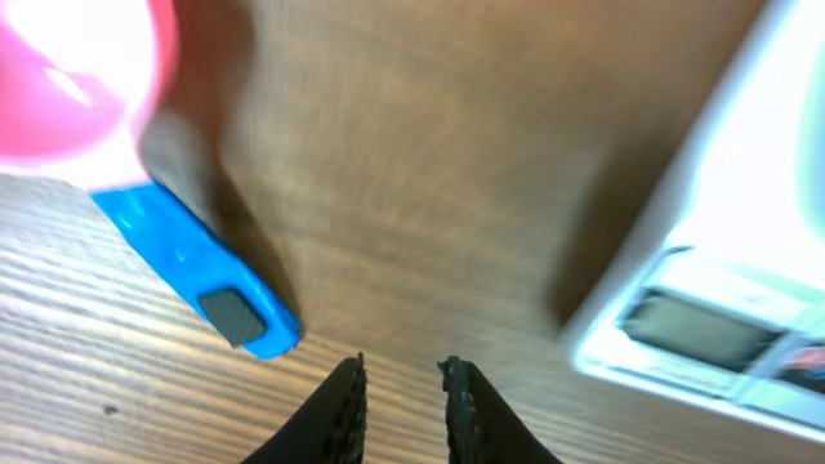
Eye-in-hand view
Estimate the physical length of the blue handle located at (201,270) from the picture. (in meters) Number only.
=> 0.077
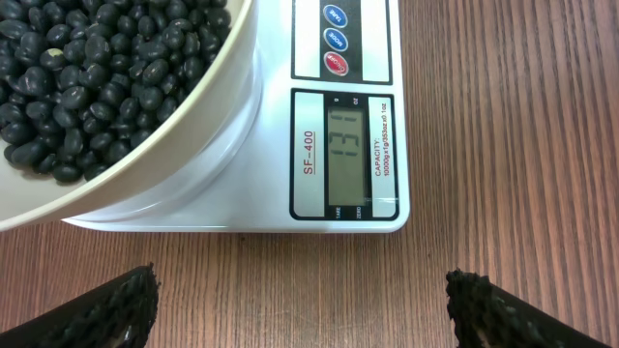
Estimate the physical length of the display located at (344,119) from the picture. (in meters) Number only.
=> 0.051
